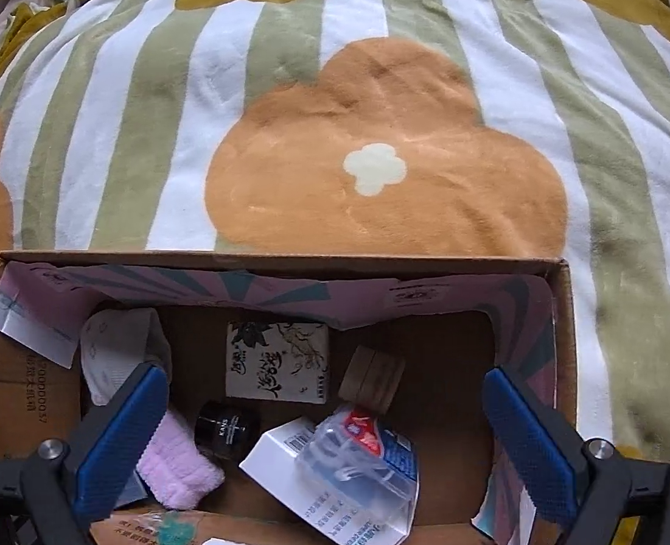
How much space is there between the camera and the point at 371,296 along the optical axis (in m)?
0.167

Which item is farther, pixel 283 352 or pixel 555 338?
pixel 283 352

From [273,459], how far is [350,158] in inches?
8.01

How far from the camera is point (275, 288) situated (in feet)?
0.548

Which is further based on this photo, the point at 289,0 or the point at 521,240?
the point at 289,0

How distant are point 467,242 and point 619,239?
4.74 inches

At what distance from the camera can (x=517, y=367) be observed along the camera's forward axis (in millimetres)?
169

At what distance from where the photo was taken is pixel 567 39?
0.285 meters

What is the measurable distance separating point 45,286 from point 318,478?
0.205 metres

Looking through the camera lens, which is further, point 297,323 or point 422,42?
point 422,42

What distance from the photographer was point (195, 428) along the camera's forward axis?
0.199 meters

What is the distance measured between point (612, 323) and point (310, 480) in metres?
0.207

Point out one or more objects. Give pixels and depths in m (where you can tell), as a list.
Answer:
- beige tape roll (373, 375): 0.191 m
- white carton (340, 507): 0.149 m
- black-and-white patterned box (278, 362): 0.203 m
- clear plastic packet (365, 454)

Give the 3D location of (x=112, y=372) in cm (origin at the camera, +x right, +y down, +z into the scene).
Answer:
(-14.0, 6.5, 20.2)

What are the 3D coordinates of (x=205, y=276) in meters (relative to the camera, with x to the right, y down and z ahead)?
(-0.058, 0.002, 0.162)

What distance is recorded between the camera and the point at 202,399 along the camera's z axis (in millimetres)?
217

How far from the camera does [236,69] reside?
12.01 inches

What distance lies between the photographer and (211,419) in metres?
0.199
